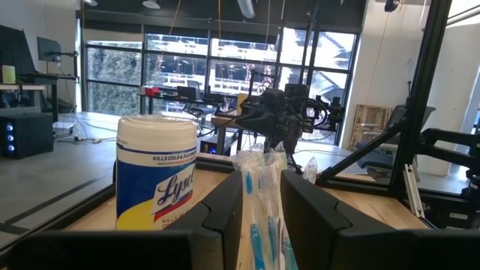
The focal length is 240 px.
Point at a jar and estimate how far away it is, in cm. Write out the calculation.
Position in the image: (156, 180)
Opposite edges: (116, 172), (193, 173)
Size in the image = √((193 - 116)² + (173 - 172)²) = 77 px
Real size ≈ 10.0 cm
Distance = focal length × real size / size in the image = 240 × 10.0 / 77 = 31.2 cm
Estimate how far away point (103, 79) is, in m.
5.019
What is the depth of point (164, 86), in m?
4.817
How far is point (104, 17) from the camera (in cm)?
487.5
